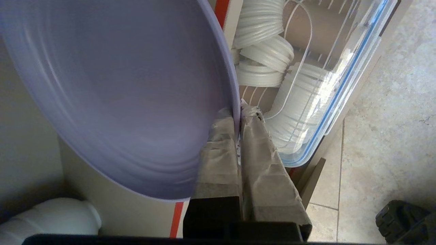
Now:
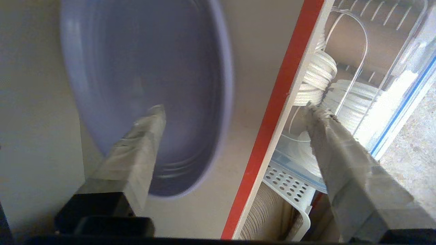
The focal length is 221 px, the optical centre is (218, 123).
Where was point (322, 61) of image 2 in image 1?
[280, 46]
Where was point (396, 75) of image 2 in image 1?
[336, 56]
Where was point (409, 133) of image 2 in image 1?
[368, 114]
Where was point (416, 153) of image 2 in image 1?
[373, 133]
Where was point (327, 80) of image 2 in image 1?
[285, 63]
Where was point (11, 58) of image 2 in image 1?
out of view
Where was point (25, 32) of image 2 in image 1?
out of view
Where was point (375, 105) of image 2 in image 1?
[322, 84]
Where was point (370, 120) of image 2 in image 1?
[317, 98]
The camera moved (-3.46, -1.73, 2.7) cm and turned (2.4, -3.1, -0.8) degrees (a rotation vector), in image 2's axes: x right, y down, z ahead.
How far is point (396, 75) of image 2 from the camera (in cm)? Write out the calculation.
Same point in image 1: (336, 56)
Lens distortion: small
Corrected for the turn = (336, 56) rotated by (-2.4, 3.1, 0.8) degrees = (351, 66)
Parallax in x = 351 − 396 = -45 px
Pixels from centre = 351 − 218 = 133 px
Depth = (focal length × move right − pixels from centre × move ahead) ÷ parallax = (221 × (-3.46) − 133 × 2.7) ÷ (-45) = (-764.66 − 359.1) ÷ (-45) = -1123.76 ÷ (-45) = 25.0 cm
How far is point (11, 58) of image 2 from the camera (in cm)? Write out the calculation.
Same point in image 1: out of view, so can't triangulate
Depth ≈ 24.5 cm
